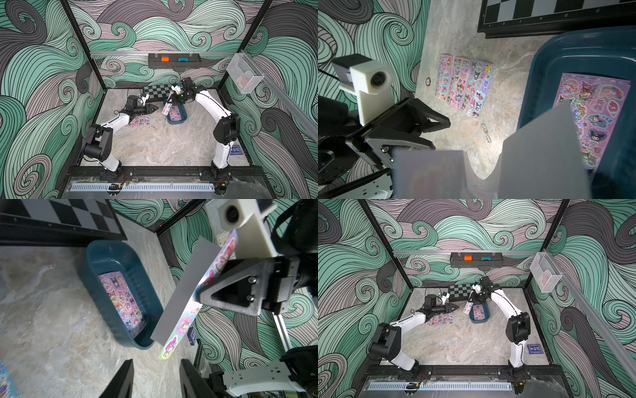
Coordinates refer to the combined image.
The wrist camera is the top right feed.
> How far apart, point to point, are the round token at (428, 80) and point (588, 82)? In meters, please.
0.542 m.
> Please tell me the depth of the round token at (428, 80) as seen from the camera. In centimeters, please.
52.0 cm.
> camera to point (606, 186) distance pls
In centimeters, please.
19.0 cm.
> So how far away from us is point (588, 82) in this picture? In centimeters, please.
19.9 cm.
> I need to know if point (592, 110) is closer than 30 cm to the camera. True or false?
True.
